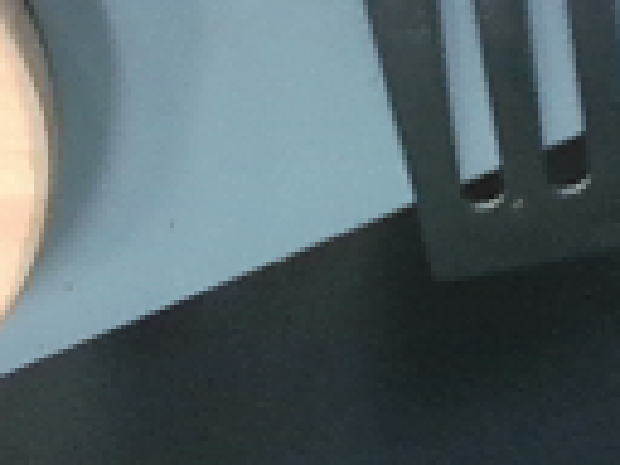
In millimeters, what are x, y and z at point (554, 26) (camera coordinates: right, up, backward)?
(30, 25, -180)

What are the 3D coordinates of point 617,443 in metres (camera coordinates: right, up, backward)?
(0.071, -0.048, -0.341)

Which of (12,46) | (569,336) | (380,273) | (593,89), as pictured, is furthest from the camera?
(380,273)

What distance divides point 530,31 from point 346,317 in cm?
23.2

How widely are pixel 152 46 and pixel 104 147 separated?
0.058ft

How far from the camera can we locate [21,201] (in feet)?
0.579

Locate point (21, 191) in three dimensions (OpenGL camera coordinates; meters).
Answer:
(-0.034, 0.005, -0.175)

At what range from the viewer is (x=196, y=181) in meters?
0.198

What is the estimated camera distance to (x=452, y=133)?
0.190 metres

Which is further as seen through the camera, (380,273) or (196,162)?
(380,273)

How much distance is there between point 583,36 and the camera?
0.585 feet

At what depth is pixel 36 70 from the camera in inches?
6.62

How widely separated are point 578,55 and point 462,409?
19.7 cm

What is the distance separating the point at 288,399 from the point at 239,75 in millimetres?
223

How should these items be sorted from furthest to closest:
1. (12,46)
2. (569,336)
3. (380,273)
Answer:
(380,273), (569,336), (12,46)

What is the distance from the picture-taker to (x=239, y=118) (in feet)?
0.626

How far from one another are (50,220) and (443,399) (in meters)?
0.187

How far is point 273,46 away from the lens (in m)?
0.183

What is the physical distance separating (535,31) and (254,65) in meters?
0.035

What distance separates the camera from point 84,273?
20.9 cm

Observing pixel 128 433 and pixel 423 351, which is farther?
pixel 128 433

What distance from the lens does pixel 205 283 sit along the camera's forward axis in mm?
210
